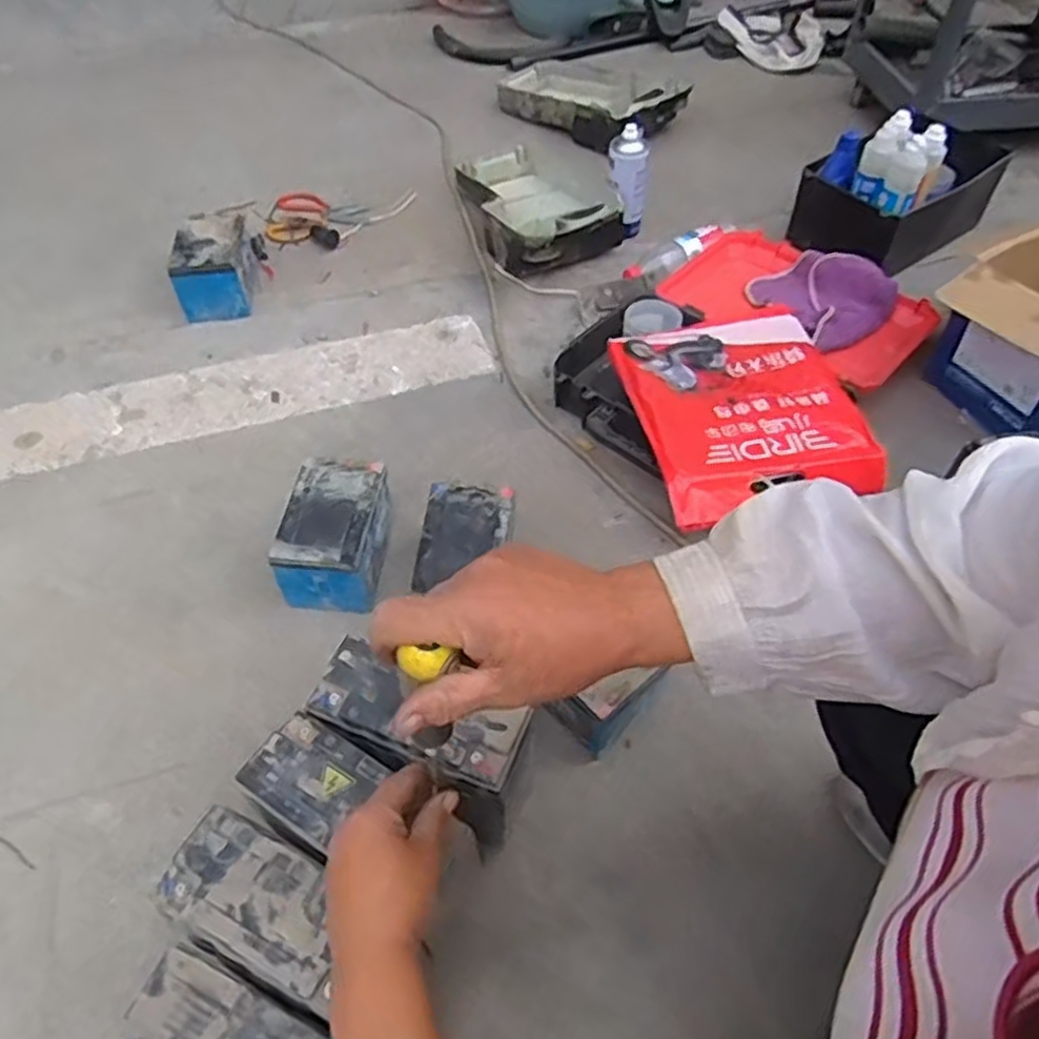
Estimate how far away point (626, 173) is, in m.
1.274
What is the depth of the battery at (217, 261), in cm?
125.2
